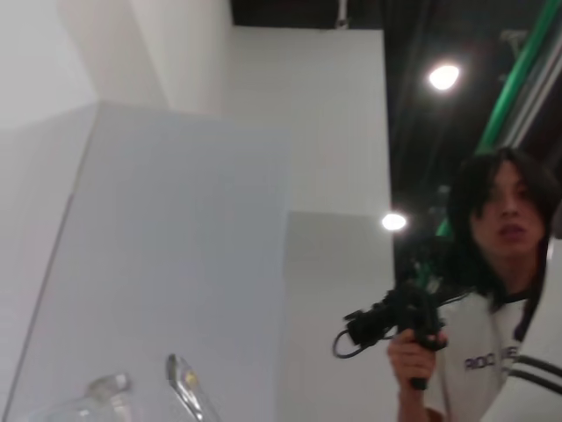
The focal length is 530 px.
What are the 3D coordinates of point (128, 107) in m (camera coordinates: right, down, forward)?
(-0.296, -0.215, 1.087)

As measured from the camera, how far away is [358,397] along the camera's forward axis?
1.698 meters

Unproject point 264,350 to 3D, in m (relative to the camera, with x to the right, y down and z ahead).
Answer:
(-0.016, 0.215, 0.842)

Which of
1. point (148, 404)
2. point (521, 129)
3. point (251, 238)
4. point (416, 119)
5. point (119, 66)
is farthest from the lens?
point (416, 119)

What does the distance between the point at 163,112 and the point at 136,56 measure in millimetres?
416

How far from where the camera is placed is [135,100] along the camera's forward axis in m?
1.429

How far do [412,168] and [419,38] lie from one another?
1.213m

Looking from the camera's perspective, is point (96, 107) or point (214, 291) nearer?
point (214, 291)

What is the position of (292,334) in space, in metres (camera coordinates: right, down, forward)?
(0.061, 0.420, 1.859)

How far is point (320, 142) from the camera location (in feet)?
7.693

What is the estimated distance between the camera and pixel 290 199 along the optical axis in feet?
7.282

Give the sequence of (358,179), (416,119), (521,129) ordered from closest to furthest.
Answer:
(358,179) < (521,129) < (416,119)

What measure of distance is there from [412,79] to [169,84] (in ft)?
8.403

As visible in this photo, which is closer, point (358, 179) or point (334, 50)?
point (358, 179)

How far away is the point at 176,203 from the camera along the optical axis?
0.975 metres

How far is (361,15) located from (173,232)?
2.096 metres

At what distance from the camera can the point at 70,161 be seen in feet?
3.149

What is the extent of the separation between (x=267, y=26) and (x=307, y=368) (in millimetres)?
1798

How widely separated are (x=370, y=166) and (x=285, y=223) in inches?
51.82

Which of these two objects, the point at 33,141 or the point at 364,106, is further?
the point at 364,106

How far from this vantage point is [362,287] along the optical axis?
1.925m

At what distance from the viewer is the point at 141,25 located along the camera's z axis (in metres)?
1.447

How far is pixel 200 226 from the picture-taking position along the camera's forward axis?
952 mm
